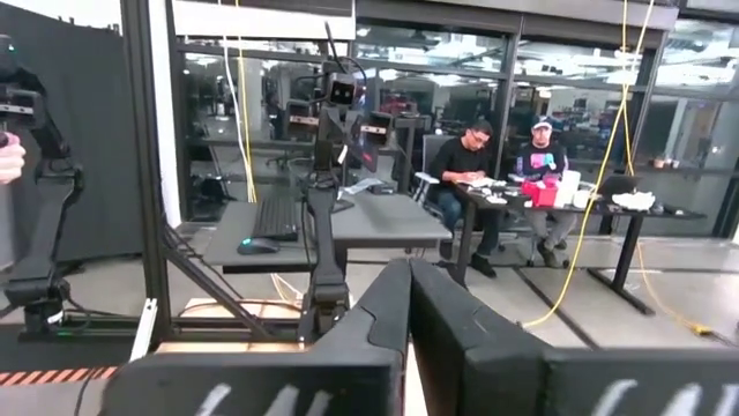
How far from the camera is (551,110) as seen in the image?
158.94 inches

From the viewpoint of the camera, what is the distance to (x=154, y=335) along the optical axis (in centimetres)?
80.6

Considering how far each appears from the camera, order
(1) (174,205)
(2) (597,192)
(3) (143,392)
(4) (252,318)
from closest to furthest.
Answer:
(3) (143,392), (4) (252,318), (2) (597,192), (1) (174,205)

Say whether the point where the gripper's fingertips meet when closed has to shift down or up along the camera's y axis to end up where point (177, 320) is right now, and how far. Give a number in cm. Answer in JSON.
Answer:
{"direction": "down", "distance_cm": 24.4}

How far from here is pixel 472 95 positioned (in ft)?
12.97

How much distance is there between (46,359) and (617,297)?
358.4cm

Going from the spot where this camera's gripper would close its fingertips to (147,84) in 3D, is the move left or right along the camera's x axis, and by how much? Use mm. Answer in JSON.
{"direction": "left", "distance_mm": 430}

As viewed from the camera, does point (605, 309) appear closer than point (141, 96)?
No

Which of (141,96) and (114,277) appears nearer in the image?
(141,96)

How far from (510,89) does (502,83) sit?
0.11 meters

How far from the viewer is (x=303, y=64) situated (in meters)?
3.62

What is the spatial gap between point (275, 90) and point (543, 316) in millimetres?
3091

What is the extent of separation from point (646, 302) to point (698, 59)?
312.6cm

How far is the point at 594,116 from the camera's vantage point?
4.12 meters

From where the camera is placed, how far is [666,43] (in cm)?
406.9

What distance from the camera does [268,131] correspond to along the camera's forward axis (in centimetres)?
374.6

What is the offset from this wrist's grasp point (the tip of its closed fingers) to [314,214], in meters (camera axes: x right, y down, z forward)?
(-0.162, -0.005, 0.802)

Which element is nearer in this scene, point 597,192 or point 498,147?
point 597,192

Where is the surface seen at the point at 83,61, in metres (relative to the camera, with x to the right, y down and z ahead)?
(-2.166, -1.082, 2.730)

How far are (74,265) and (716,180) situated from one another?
6994mm

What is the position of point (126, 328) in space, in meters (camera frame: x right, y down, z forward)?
(-0.568, 0.272, 0.840)

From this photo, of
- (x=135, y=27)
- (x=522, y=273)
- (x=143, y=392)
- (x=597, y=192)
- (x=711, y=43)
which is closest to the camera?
(x=143, y=392)

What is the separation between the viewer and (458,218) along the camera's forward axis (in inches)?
128.60

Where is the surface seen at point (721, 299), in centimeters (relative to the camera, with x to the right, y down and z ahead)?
(295.7, 78.4, 318.9)

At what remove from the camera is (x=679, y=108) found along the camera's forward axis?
4409 millimetres

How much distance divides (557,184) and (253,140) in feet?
9.18

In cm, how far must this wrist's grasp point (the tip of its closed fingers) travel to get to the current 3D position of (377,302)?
3.5
